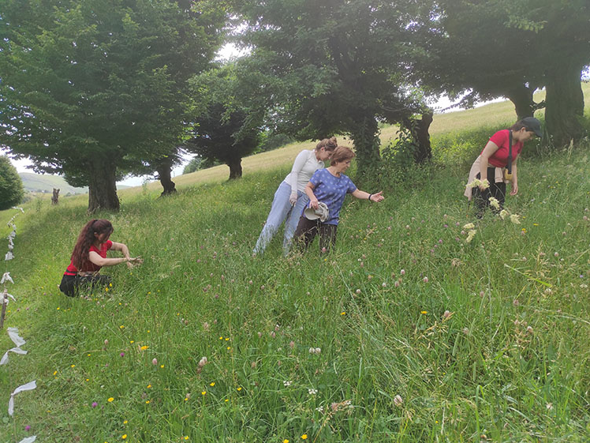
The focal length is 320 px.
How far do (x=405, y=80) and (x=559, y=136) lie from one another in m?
4.83

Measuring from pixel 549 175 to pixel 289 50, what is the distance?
22.1 feet

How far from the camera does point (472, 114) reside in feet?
99.6

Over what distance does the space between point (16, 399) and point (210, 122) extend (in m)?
19.5

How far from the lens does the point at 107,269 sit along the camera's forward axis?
4.96 meters

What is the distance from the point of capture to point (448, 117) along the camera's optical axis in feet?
107

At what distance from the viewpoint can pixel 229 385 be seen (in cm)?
219

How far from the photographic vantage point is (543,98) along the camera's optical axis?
28453 mm

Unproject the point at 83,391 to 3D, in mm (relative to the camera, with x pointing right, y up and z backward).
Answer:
(-1719, -1377, -2578)

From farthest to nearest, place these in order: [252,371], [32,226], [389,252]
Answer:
[32,226] → [389,252] → [252,371]

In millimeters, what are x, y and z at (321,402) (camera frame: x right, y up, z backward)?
(156, -1068, -1877)

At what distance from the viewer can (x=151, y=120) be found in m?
11.9

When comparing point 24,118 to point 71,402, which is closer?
point 71,402

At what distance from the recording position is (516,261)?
311 cm

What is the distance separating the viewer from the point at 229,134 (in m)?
20.6

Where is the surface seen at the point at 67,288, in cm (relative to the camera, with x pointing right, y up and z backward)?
(-312, -92, -436)

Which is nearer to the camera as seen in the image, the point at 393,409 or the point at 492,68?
the point at 393,409

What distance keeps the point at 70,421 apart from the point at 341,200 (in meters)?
3.68

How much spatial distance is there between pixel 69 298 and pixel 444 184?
7.21m

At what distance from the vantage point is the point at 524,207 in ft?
14.1

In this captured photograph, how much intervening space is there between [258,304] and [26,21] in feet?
45.6

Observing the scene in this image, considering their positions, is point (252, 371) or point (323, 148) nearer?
point (252, 371)

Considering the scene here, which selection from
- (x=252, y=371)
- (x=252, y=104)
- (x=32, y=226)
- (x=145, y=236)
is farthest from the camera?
(x=32, y=226)
